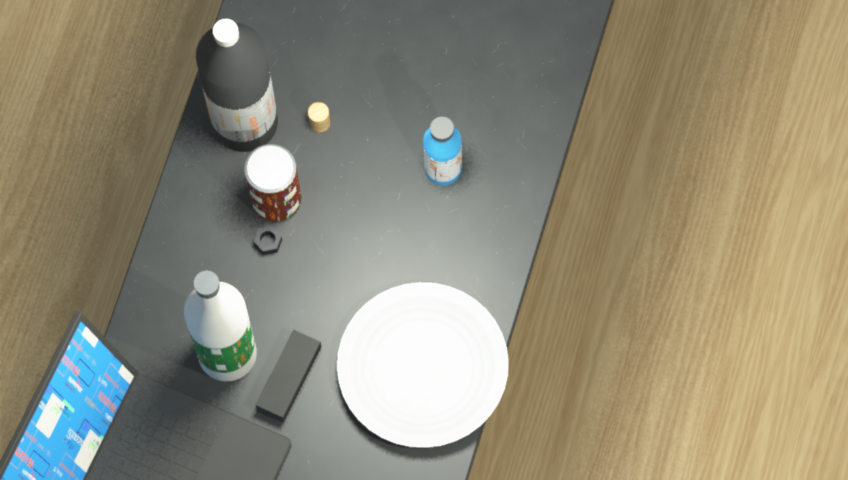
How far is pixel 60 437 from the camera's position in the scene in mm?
3473

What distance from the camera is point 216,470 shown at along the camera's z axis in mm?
3565

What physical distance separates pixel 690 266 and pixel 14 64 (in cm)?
113.9

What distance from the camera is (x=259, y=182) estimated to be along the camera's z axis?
11.715 feet

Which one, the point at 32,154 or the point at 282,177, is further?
the point at 32,154

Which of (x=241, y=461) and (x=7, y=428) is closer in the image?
(x=241, y=461)

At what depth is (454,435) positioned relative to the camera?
3566 millimetres

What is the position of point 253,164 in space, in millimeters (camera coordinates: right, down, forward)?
(-218, -96, 3578)

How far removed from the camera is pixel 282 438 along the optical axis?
11.736 ft

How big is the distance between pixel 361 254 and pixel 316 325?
113 millimetres

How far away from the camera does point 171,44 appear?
4554 millimetres

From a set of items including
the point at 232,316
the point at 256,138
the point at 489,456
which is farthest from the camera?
the point at 489,456

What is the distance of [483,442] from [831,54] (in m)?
0.857

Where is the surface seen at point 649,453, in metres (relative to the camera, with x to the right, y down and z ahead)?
(0.348, 0.329, 4.324)

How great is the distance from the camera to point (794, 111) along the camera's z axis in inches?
177.12

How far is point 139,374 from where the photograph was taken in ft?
11.837

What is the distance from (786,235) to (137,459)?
4.284ft

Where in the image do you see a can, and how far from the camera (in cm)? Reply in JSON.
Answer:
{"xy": [273, 182], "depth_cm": 357.0}

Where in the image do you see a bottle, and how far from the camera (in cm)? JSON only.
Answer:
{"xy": [237, 86], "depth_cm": 349.4}
